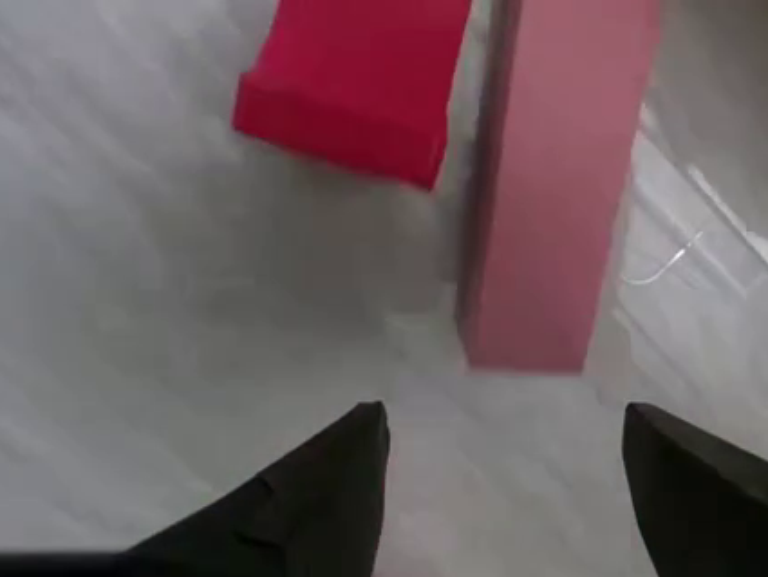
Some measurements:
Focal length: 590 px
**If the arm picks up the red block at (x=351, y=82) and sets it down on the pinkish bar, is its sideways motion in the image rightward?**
Yes.

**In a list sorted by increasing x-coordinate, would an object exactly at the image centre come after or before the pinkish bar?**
Before.

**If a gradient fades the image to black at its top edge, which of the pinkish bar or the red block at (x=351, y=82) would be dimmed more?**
The red block.

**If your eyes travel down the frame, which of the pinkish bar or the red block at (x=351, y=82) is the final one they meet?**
The pinkish bar.

